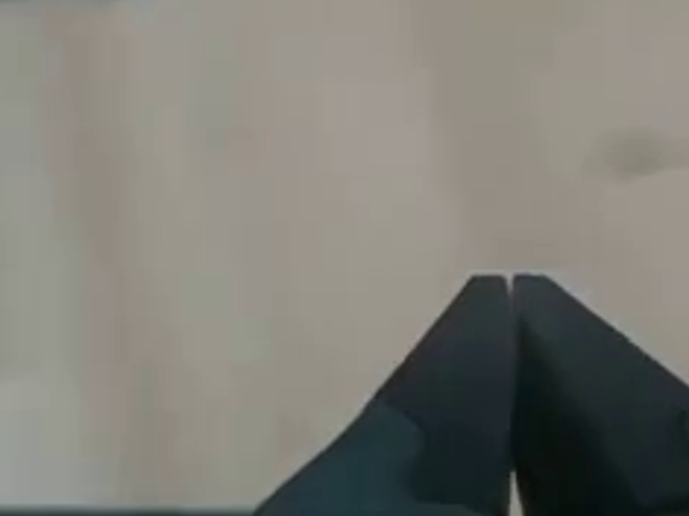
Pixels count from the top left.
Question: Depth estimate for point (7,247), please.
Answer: About 0.300m

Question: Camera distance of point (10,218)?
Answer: About 0.301m

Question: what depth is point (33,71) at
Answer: About 0.305m

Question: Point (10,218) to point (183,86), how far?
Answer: About 0.067m

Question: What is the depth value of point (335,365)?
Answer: About 0.278m

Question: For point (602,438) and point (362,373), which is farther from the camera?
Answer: Point (362,373)

